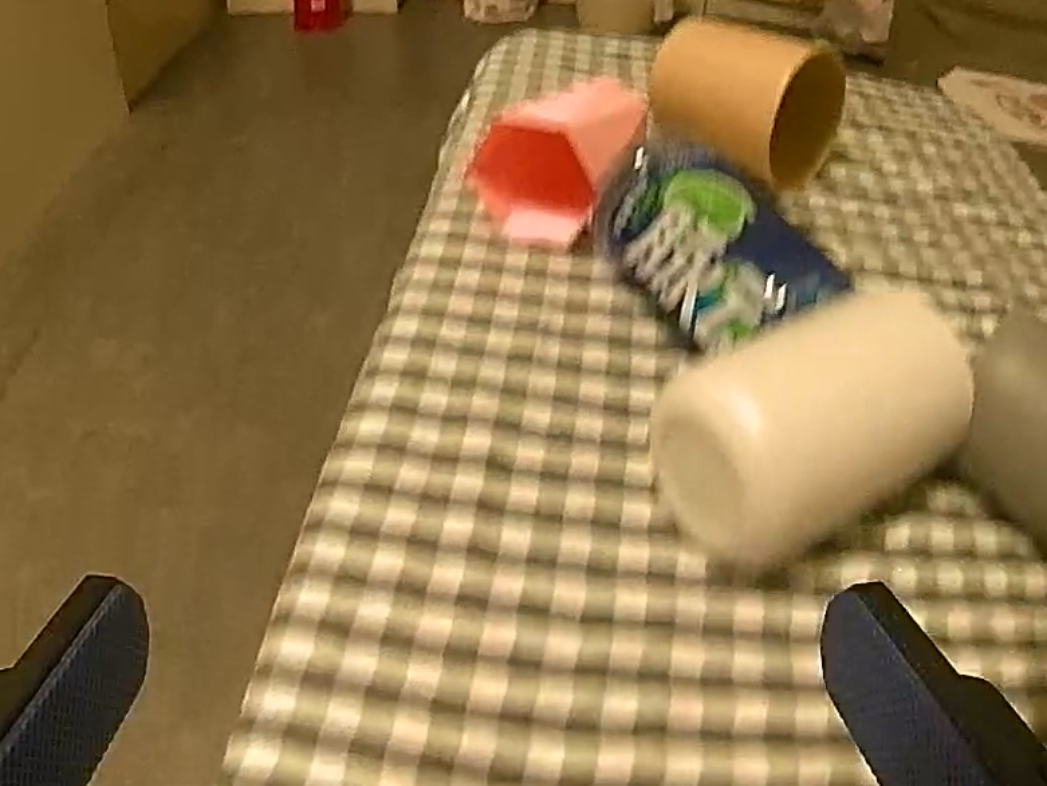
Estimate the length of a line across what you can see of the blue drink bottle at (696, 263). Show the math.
True size ≈ 6.7 cm
Opposite edges: (650, 309), (768, 194)
Apparent size = √((768 − 650)² + (309 − 194)²) = 165 px
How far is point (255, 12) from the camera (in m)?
1.991
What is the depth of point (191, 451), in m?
0.944
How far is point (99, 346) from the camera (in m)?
1.067
